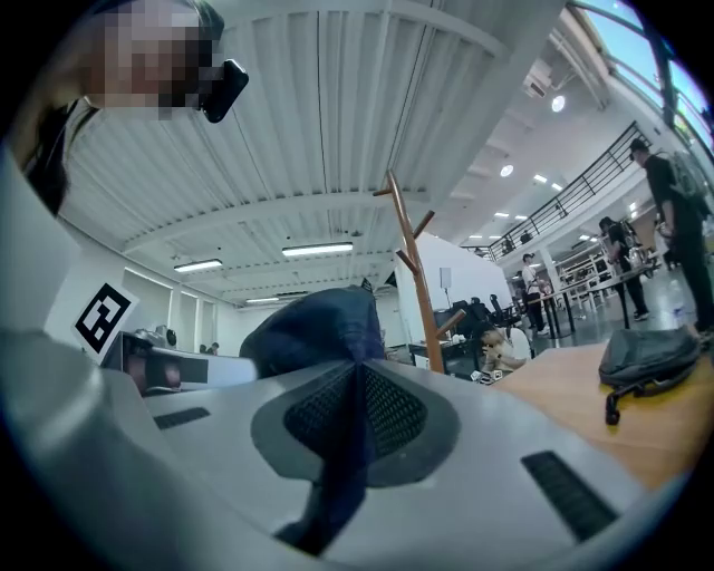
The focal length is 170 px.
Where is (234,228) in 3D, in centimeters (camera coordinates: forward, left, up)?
(235.9, 205.1, 88.5)

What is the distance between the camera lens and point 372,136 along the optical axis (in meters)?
1.407

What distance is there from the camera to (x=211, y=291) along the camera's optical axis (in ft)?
14.077

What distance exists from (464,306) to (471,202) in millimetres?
5010

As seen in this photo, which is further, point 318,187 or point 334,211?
point 334,211

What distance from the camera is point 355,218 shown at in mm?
2535

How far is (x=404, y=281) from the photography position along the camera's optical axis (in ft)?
12.036

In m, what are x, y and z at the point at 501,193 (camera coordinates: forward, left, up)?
(4.581, -5.166, 3.180)

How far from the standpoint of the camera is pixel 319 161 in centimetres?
161.5

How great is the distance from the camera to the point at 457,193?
5601 mm

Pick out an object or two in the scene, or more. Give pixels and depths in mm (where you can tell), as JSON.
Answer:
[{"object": "cap", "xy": [317, 329]}, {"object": "rack", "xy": [415, 274], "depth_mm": 443}]

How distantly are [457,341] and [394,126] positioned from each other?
2.475 metres

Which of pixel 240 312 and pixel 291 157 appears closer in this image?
pixel 291 157

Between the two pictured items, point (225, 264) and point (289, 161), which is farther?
point (225, 264)

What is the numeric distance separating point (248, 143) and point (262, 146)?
0.504 feet

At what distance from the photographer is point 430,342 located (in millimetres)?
393

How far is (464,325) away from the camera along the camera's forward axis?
3.333 metres

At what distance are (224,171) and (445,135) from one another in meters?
2.501
